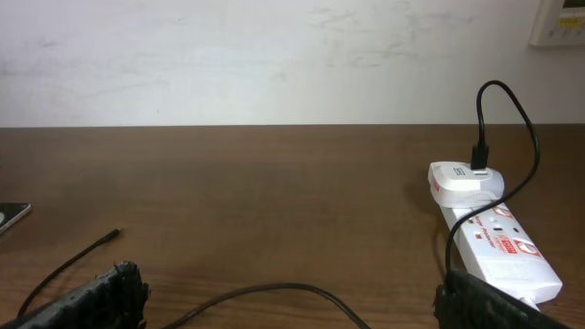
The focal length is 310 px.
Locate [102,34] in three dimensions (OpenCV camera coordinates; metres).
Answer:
(-0.353, -0.243, 0.580)

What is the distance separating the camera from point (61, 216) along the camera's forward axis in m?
0.410

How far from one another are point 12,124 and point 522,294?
95.6 cm

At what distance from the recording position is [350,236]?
0.349 m

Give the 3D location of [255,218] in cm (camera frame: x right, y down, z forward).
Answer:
(-4.5, 6.7, 38.5)

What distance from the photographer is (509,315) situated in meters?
0.065

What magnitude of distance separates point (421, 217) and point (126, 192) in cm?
40.3

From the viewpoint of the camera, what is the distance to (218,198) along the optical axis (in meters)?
0.426

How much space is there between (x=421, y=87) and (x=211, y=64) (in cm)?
39.2

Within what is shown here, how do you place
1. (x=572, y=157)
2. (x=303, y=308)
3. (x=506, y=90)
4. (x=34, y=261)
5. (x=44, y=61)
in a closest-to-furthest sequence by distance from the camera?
(x=303, y=308) < (x=34, y=261) < (x=572, y=157) < (x=506, y=90) < (x=44, y=61)

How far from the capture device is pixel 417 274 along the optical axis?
29.8cm

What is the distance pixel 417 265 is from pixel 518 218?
0.151 metres

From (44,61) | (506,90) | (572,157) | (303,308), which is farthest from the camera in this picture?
(44,61)

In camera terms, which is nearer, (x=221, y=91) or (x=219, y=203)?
(x=219, y=203)

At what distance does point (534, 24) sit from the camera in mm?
498

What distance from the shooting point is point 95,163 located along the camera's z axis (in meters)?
0.538

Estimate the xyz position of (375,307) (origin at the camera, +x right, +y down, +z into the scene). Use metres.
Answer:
(0.073, 0.125, 0.271)

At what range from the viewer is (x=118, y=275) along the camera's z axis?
8.3 cm

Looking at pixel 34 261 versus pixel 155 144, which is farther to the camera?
pixel 155 144

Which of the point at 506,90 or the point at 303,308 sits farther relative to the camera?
the point at 506,90

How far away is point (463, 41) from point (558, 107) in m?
0.226

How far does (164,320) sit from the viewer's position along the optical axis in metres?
0.271

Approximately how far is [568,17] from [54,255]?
780 millimetres
